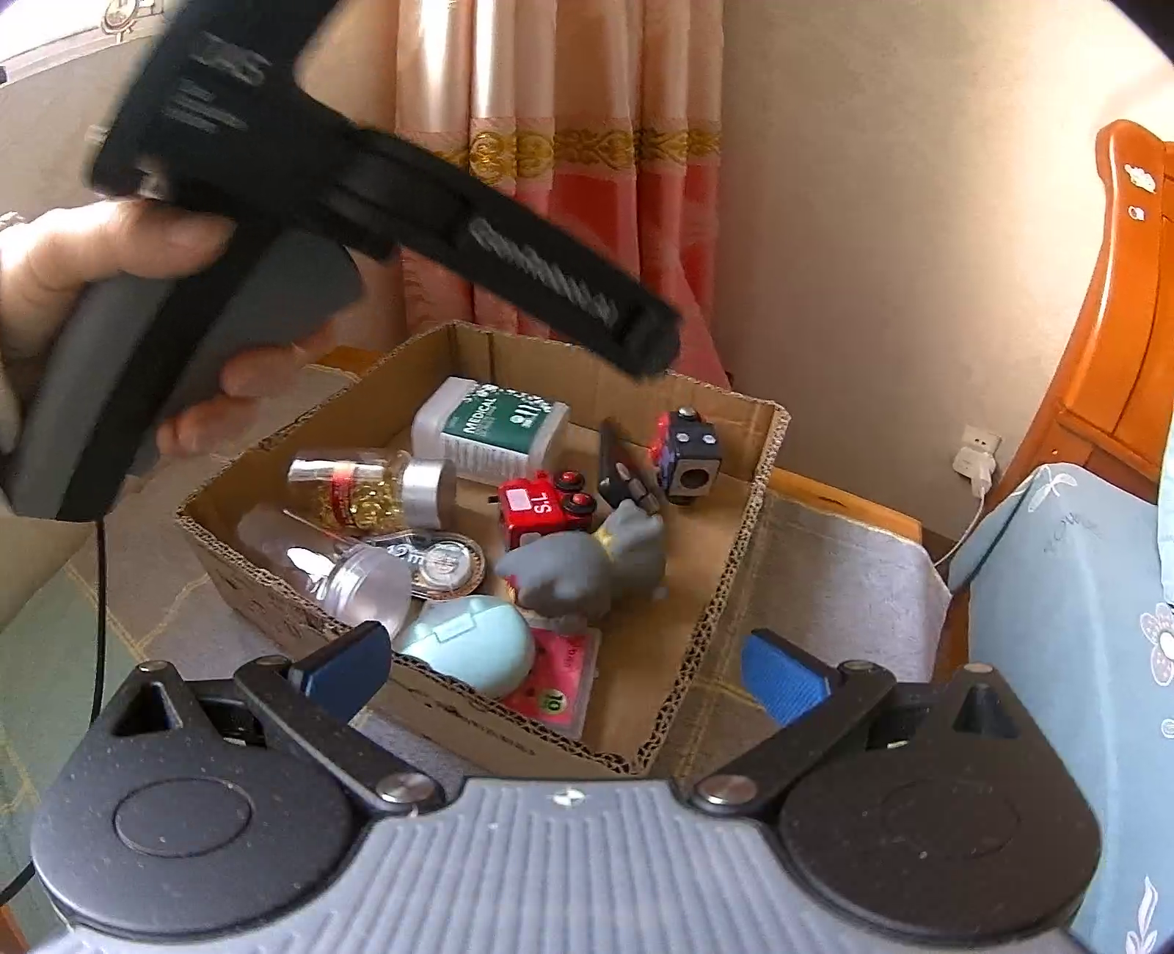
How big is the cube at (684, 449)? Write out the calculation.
True size: about 5.5 cm
Edges: (672, 411), (699, 497)
Apparent size = sqrt((699 - 672)^2 + (497 - 411)^2) = 90 px
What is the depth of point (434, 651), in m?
0.218
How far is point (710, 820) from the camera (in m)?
0.051
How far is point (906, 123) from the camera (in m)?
0.609
